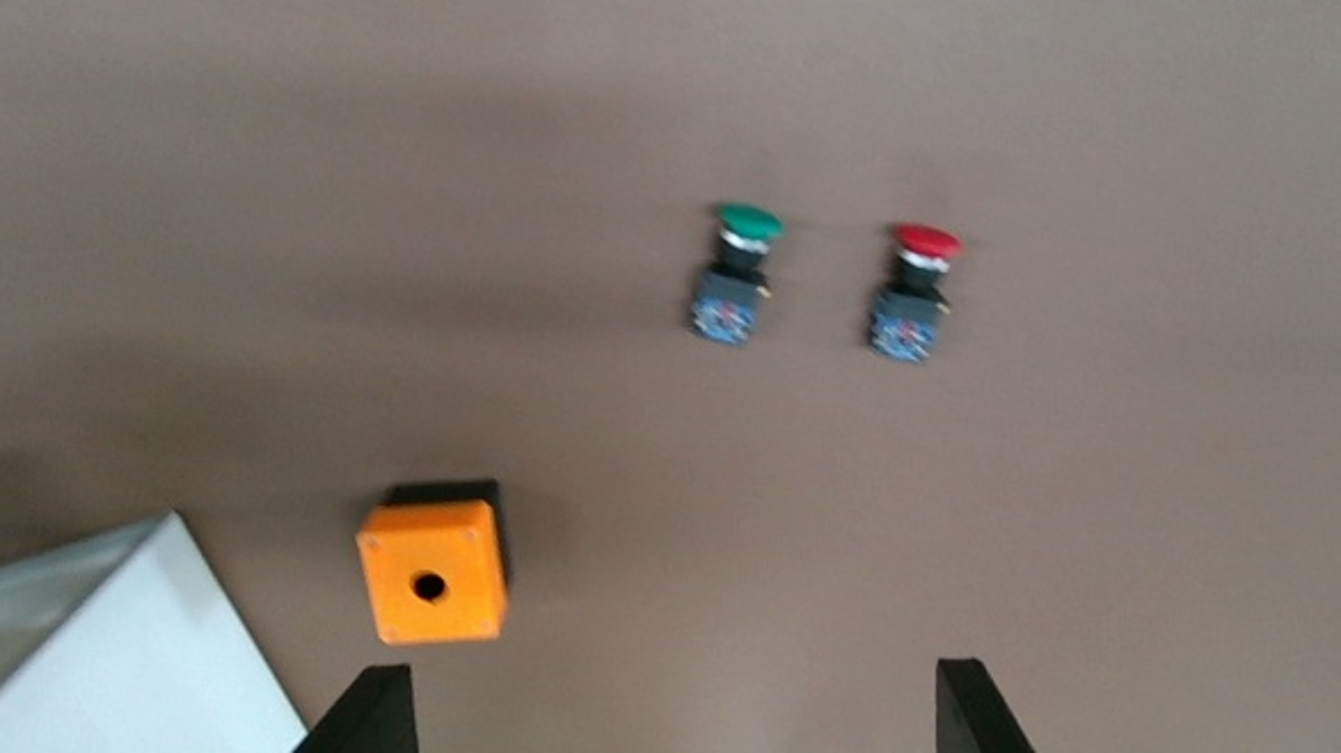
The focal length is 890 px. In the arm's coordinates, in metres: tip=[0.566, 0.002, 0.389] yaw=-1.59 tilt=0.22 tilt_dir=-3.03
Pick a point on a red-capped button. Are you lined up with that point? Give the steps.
Red-capped button: at (925, 241)
Going straight down, the gripper lands at: (691, 238)
Offset right in the image: about 0.138 m
Offset up in the image: about 0.001 m
Image right, in the arm's axes = (cos(yaw), sin(yaw)) = (cos(-1.59), sin(-1.59)) = (-0.019, -1.000)
Image up, in the arm's axes = (-sin(yaw), cos(yaw)) = (1.000, -0.019)
Move = offset right * image right + offset up * image up = 0.138 * (-0.019, -1.000) + 0.001 * (1.000, -0.019) = (-0.002, -0.138) m
Goal = tip + move = (0.566, 0.002) + (-0.002, -0.138) = (0.564, -0.136) m
Distance to move = sqrt((-0.002)^2 + (-0.138)^2) = 0.138 m
Lined up (within 0.02 m)? 0.138 >= 0.02, so no
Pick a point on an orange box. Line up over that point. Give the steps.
Orange box: at (433, 557)
Going straight down, the gripper lands at: (691, 238)
Offset right in the image: about -0.160 m
Offset up in the image: about -0.179 m
Image right, in the arm's axes = (cos(yaw), sin(yaw)) = (cos(-1.59), sin(-1.59)) = (-0.019, -1.000)
Image up, in the arm's axes = (-sin(yaw), cos(yaw)) = (1.000, -0.019)
Move = offset right * image right + offset up * image up = -0.160 * (-0.019, -1.000) + (-0.179) * (1.000, -0.019) = (-0.176, 0.163) m
Goal = tip + move = (0.566, 0.002) + (-0.176, 0.163) = (0.390, 0.165) m
Distance to move = sqrt((-0.176)^2 + 0.163^2) = 0.240 m
Already lined up (within 0.02 m)? 0.240 >= 0.02, so no
